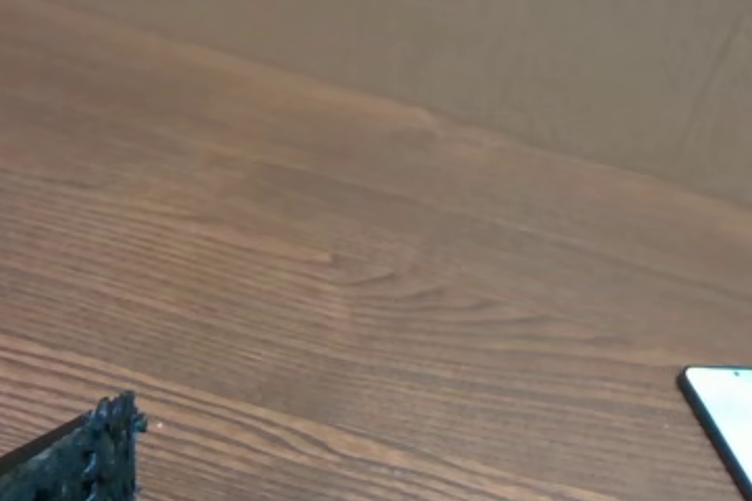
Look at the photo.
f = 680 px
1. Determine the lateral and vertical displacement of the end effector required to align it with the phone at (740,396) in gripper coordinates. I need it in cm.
15.7 cm right and 19.0 cm down.
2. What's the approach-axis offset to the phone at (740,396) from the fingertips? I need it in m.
0.223 m.
